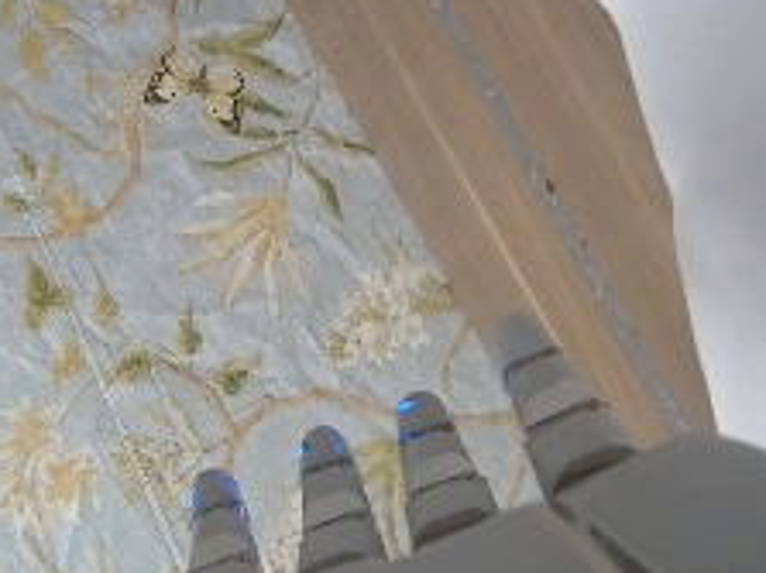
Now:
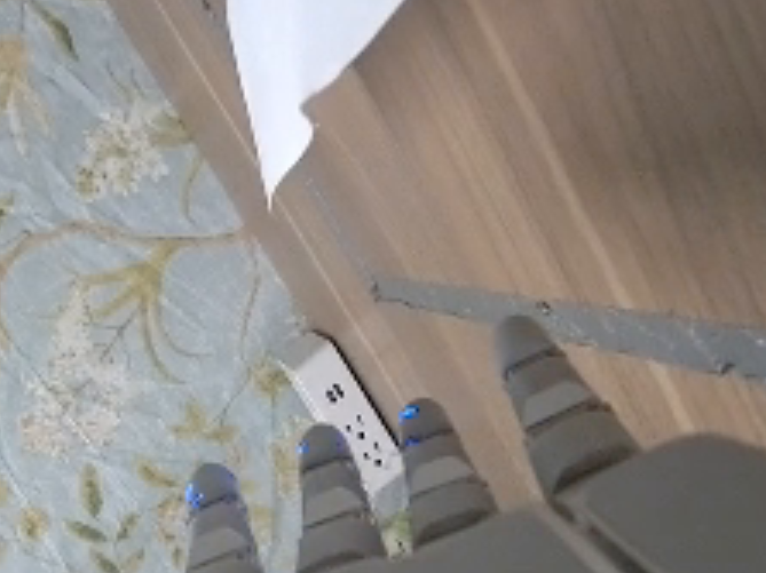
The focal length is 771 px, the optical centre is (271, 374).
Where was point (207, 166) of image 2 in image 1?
[475, 336]
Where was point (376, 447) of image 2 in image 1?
out of view
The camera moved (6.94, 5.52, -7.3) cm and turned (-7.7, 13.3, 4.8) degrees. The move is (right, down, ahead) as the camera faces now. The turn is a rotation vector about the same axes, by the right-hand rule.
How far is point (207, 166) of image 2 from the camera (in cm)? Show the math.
Same point in image 1: (475, 336)
Lens distortion: small, but non-square pixels can throw off triangulation
Depth ≈ 69.9 cm
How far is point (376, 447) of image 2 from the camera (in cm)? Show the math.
Same point in image 1: out of view, so can't triangulate
Depth ≈ 69.2 cm
